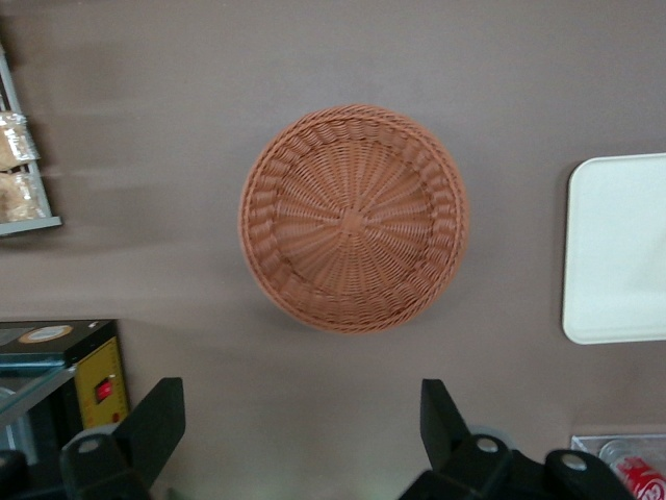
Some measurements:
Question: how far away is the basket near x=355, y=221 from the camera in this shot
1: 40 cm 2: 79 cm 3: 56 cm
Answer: 3

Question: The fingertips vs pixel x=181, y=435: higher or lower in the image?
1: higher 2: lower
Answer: 1

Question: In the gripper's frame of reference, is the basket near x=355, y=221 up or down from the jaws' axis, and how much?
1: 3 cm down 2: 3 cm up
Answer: 2

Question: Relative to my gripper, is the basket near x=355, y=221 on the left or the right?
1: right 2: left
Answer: 1

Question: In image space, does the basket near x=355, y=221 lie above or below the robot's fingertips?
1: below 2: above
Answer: 2

